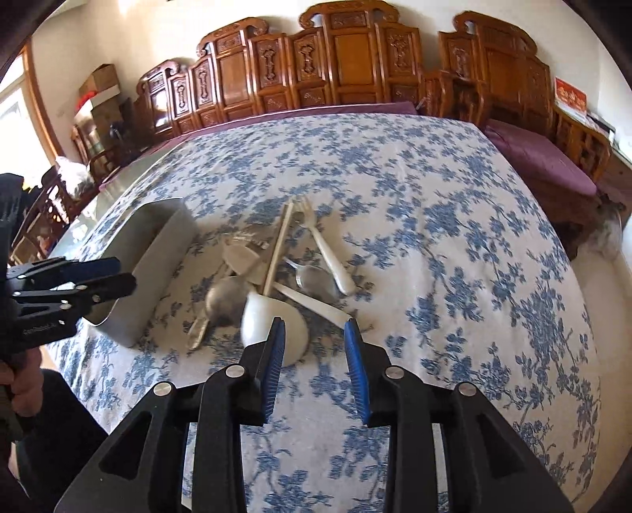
**Question:** between point (379, 205) and point (431, 251) which is further from camera
**Answer:** point (379, 205)

**Question:** between point (212, 203) and point (243, 447) which is further from camera
**Answer:** point (212, 203)

**Question:** between point (390, 148) and point (228, 224) which is further from camera
**Answer:** point (390, 148)

**Question:** How far from point (379, 205) is point (390, 148), in cm? No need to be exact. Digits only.
**Answer:** 19

**Question:** Report the point-to-point distance between point (212, 203) and point (243, 447). Use cm. No need to be exact. Digits only.
**Answer:** 35

**Question:** Give me the range from the camera to point (185, 135). Use cm. No need to be exact. Digits only.
**Answer:** 133

**Question:** Distance of point (228, 224) relative to point (185, 135), in cm? No need to be exact. Digits only.
**Answer:** 153

